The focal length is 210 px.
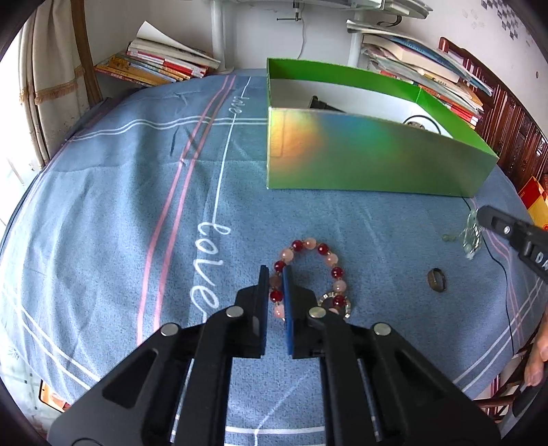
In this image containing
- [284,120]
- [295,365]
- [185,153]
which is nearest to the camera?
[295,365]

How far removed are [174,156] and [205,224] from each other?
0.11m

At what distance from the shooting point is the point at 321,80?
10.57 inches

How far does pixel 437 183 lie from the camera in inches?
6.69

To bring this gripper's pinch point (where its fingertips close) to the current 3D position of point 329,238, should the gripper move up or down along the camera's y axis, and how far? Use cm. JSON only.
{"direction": "up", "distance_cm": 2.0}

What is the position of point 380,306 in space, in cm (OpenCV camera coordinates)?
(7.2, 6.0, 12.0)

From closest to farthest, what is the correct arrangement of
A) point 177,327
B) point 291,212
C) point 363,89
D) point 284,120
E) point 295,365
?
point 177,327 < point 295,365 < point 284,120 < point 291,212 < point 363,89

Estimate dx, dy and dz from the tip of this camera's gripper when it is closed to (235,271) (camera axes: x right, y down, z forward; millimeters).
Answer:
(-25, 1, 5)

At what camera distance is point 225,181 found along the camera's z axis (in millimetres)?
185

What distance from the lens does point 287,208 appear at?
0.555 ft

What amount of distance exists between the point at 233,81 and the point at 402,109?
0.33 m

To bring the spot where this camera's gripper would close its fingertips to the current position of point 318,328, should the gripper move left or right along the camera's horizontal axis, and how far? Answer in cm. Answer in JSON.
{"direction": "right", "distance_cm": 1.7}

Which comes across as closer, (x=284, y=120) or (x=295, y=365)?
(x=295, y=365)

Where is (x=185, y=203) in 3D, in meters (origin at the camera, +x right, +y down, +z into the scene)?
(-0.076, -0.012, 0.169)

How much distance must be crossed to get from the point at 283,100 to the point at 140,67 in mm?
369

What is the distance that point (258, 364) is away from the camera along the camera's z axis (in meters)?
0.10

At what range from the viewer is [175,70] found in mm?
351

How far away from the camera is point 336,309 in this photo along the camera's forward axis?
114 millimetres

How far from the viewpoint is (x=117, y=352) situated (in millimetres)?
89

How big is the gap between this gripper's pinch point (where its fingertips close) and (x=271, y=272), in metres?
0.005

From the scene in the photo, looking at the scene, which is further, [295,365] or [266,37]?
[266,37]

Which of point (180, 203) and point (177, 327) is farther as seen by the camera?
point (180, 203)

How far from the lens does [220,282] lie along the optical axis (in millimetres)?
130

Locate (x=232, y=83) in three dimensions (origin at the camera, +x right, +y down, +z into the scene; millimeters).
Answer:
(-81, -263, 349)

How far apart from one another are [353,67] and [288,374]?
1.221 feet

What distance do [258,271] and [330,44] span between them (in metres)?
0.62
